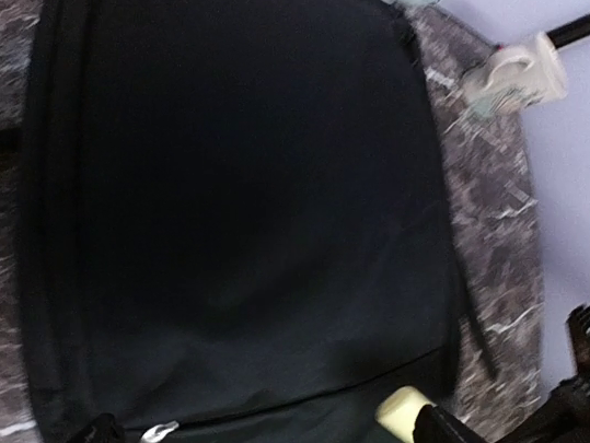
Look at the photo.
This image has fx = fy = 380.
farther one between the bag located at column 241, row 191 and the spot at pixel column 586, row 181 = spot at pixel column 586, row 181
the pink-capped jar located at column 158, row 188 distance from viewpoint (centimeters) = Not in this picture.
